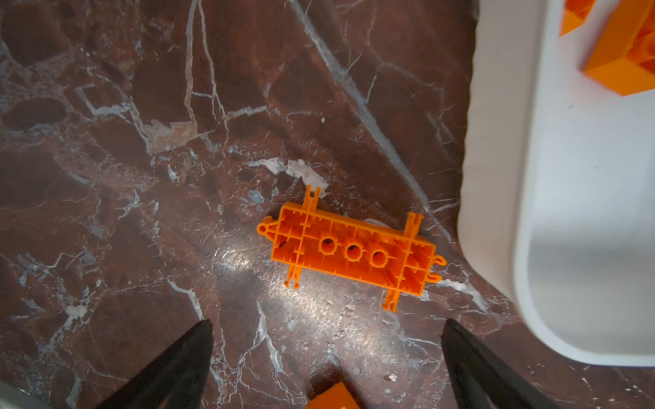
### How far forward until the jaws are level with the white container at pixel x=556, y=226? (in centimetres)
approximately 7.5 cm

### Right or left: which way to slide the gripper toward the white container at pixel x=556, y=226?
right

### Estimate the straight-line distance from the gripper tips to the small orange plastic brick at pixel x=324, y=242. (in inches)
approximately 2.2 in

